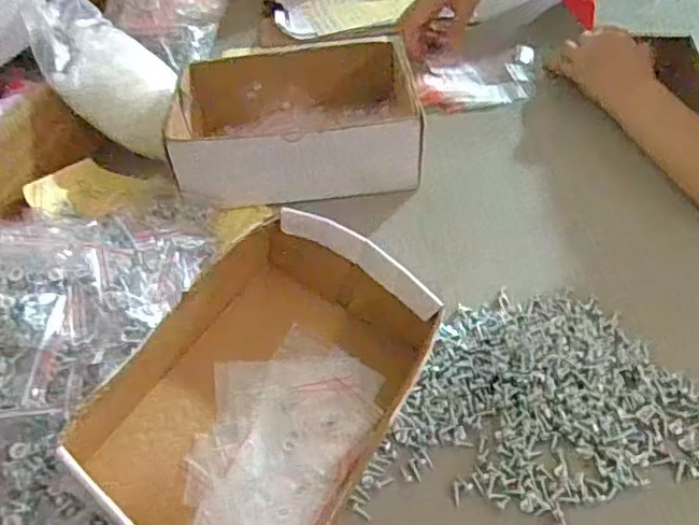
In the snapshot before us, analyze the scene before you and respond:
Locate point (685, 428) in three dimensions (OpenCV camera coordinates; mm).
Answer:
(236, 117, 440)

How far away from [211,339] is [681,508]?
1.129ft

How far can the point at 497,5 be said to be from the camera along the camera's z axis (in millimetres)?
1006

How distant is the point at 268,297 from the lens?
51.1 centimetres

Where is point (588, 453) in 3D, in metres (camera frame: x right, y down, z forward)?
(0.165, 0.132, 0.432)

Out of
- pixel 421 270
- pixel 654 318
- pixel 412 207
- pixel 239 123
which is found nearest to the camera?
pixel 654 318

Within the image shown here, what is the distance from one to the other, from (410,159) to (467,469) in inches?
12.93

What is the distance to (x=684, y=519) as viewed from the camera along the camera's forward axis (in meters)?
0.402

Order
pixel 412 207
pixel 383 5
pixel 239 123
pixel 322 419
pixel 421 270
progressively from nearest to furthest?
pixel 322 419, pixel 421 270, pixel 412 207, pixel 239 123, pixel 383 5

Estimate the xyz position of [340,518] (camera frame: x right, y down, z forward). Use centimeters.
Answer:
(-0.6, 16.9, 41.4)

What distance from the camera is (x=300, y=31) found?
95.4cm

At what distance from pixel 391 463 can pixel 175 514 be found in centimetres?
14.8

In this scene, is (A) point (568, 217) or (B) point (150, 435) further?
(A) point (568, 217)

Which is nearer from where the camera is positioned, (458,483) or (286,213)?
(458,483)

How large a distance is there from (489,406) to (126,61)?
1.775 feet

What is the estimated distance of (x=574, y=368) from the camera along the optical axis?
0.468m

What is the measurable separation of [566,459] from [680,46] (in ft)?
2.667

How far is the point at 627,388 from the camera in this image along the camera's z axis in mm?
461

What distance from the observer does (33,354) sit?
0.426 m

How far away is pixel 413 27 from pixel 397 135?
31.8cm

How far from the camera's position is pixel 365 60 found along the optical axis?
738 millimetres

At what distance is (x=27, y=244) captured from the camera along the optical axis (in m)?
0.497

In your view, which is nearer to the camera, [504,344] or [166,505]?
[166,505]
